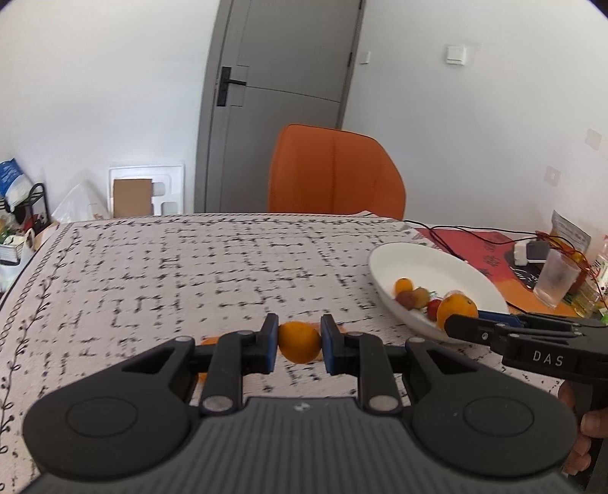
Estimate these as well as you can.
From the viewpoint of this shot, is pixel (x=256, y=321) under 0.17 m away? Return a boolean.
False
Compare pixel (x=191, y=163) with pixel (x=211, y=232): which one is closer to the camera? Answer in a sentence.
In this photo, of pixel (x=191, y=163) and pixel (x=211, y=232), the one closer to the camera is pixel (x=211, y=232).
Which one's further back, pixel (x=415, y=273) or pixel (x=331, y=12)? Answer in a sentence.
Comparing pixel (x=331, y=12) and pixel (x=415, y=273), the more distant object is pixel (x=331, y=12).
If I'm looking through this camera, how far away is pixel (x=101, y=181)? Answer in a sentence.
Measured from the camera, pixel (x=101, y=181) is 1.32 m away.
Range to pixel (x=265, y=193)? Answer in a sentence.
Pixel (x=265, y=193) appears at a camera distance of 1.76 m.
How far would I have to move to get from pixel (x=265, y=193) to pixel (x=331, y=12) in a straight line? Answer in a sentence.
A straight line from pixel (x=265, y=193) to pixel (x=331, y=12) would be 1.29 m long.
